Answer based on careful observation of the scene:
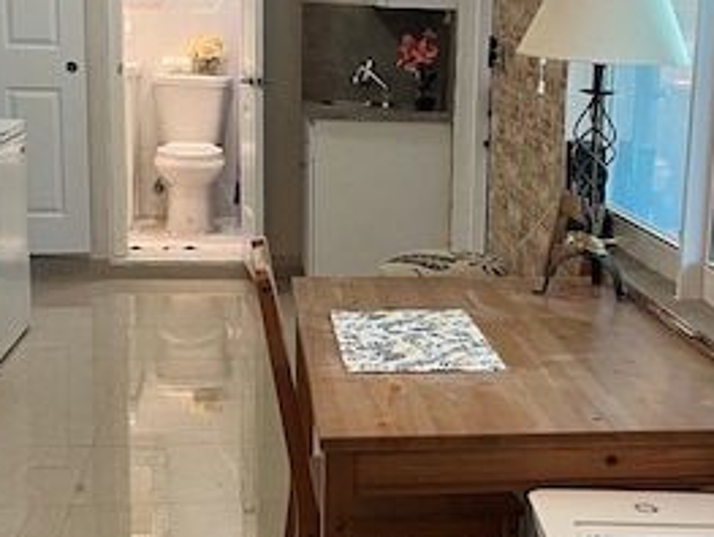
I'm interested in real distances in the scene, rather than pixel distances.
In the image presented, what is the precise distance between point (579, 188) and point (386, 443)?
1600mm

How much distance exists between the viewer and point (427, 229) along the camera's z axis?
232 inches

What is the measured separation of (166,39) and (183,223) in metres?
1.13

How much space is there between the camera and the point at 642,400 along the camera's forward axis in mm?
2134

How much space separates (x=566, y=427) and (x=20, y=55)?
4.77 m

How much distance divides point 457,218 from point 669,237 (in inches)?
105

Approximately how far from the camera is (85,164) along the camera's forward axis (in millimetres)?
6353

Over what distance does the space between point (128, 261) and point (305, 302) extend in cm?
382

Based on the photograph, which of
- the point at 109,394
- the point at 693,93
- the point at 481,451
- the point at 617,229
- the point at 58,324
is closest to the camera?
the point at 481,451

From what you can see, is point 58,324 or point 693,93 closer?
point 693,93

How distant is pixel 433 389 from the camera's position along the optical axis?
216 cm

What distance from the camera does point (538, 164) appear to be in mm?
4019

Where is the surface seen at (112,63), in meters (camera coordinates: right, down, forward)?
(-1.16, -0.99, 6.33)

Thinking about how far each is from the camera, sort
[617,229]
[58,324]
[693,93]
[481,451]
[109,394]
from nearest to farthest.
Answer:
[481,451] → [693,93] → [617,229] → [109,394] → [58,324]

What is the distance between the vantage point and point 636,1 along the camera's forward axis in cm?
246

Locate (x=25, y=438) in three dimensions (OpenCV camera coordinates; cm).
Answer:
(-102, 53, 409)

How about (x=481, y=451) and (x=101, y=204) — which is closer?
(x=481, y=451)

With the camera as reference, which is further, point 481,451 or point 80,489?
point 80,489

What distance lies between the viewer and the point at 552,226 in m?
3.59

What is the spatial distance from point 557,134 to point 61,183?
3.28 metres

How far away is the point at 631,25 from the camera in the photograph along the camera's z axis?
245 centimetres

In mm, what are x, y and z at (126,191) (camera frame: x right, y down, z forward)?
(-1133, -383, 6513)

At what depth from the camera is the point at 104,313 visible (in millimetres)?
5693
